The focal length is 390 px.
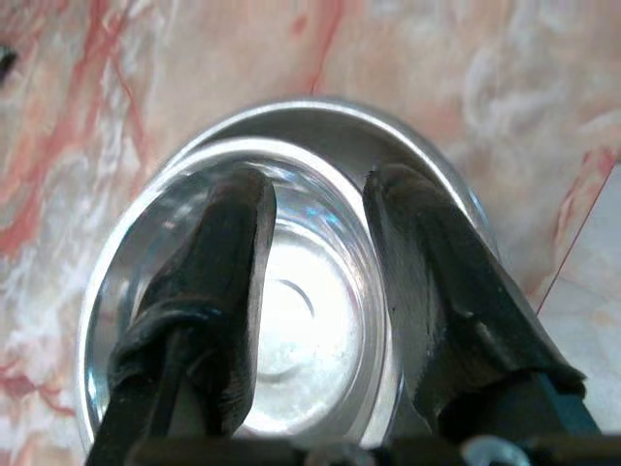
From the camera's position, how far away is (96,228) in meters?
0.269

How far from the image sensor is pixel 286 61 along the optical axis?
23.4 centimetres

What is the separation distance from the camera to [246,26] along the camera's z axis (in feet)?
0.862

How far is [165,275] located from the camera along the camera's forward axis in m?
0.062

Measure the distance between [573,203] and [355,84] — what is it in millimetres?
118

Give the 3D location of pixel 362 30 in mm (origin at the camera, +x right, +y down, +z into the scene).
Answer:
(30, -109, 214)

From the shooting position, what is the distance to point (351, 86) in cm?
20.5

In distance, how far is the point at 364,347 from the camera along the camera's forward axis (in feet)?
0.482

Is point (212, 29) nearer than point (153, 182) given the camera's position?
No

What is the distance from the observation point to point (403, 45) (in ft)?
0.649

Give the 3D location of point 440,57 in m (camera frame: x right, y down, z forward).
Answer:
(0.063, -0.081, 0.185)

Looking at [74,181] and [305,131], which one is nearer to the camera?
[305,131]

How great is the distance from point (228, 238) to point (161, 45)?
0.300 m

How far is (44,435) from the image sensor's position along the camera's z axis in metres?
0.229

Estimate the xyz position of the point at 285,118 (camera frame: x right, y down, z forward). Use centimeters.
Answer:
(-1.1, -4.8, 17.2)

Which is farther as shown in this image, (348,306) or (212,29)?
(212,29)

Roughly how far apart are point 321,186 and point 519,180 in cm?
8.0

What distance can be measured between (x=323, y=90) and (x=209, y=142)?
0.072 m

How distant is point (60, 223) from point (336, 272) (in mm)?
239

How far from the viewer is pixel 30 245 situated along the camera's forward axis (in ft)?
0.982

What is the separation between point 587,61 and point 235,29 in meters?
0.212

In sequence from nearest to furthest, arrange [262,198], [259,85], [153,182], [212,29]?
[262,198] < [153,182] < [259,85] < [212,29]

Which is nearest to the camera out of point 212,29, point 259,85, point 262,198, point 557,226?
point 262,198
